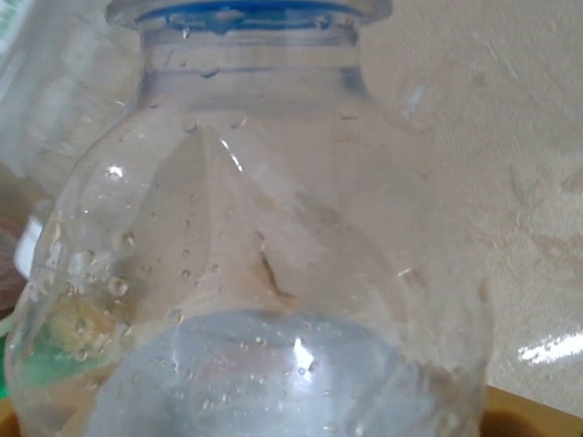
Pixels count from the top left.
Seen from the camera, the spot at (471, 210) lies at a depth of sixteen centimetres.
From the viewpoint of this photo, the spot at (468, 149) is sixteen centimetres away.
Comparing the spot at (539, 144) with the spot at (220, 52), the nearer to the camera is the spot at (220, 52).
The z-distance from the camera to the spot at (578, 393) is sixteen centimetres.
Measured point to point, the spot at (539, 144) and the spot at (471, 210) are three centimetres apart.
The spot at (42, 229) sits fifteen centimetres from the camera.
